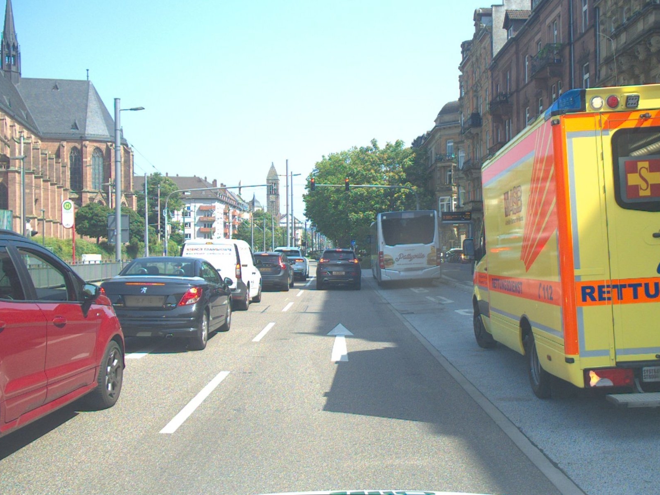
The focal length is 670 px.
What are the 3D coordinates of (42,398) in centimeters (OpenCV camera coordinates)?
(-209, 105, 492)

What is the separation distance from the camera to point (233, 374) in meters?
8.21

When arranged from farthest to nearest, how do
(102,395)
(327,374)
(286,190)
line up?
(286,190) > (327,374) > (102,395)

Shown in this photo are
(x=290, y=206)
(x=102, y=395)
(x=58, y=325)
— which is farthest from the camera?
(x=290, y=206)

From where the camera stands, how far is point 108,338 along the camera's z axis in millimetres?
6254

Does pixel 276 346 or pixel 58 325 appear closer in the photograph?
pixel 58 325

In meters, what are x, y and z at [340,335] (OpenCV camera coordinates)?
(0.21, 1.55, 12.28)

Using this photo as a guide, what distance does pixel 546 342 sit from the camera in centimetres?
624

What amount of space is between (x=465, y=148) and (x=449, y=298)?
49328mm

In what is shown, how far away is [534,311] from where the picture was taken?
22.6 ft

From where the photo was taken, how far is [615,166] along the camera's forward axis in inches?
353

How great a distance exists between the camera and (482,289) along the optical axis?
10440 millimetres

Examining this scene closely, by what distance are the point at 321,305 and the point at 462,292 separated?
5.91 metres

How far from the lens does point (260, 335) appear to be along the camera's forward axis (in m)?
12.3

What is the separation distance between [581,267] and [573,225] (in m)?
0.37

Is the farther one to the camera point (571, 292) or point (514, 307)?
point (514, 307)

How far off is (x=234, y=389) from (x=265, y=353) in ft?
8.72

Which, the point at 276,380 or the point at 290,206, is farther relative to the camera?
the point at 290,206

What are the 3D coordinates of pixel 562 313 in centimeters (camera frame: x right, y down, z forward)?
(202, 55, 574)

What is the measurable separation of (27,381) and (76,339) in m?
0.85

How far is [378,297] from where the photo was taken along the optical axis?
888 inches

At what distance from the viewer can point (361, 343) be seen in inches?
441

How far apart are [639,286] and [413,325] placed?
8.57m
